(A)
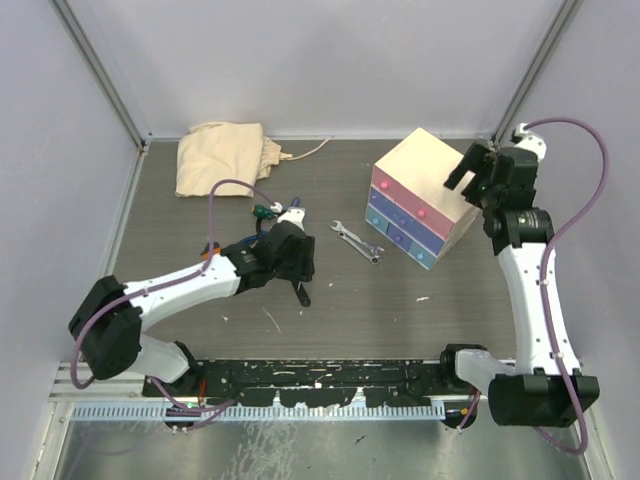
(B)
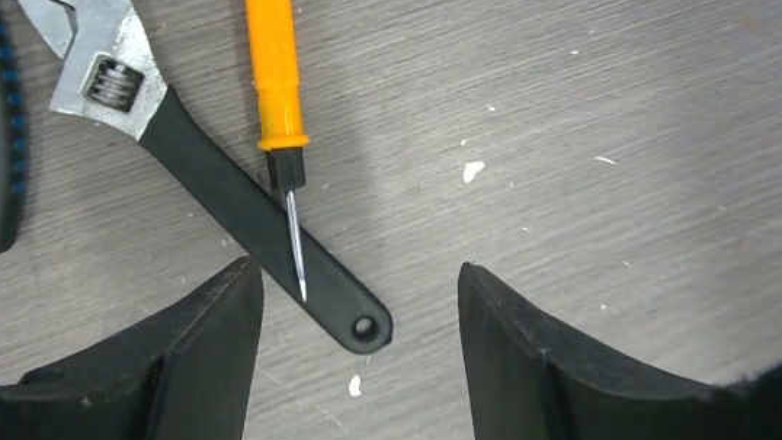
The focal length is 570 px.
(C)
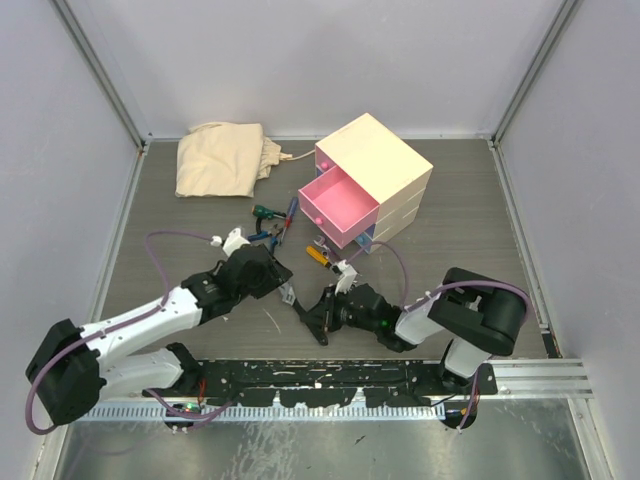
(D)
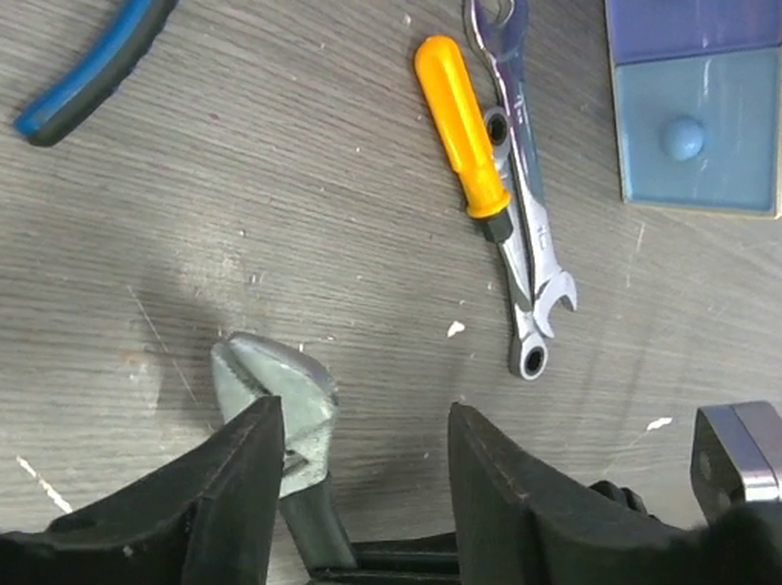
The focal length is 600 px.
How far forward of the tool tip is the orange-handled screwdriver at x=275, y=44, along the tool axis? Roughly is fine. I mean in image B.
about 92 millimetres

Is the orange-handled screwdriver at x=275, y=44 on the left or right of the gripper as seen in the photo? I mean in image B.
left

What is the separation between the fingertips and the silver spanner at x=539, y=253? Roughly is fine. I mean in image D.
about 182 millimetres

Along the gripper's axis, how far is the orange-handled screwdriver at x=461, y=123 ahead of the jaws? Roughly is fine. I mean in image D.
about 136 millimetres

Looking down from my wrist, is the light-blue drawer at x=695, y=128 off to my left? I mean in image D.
no

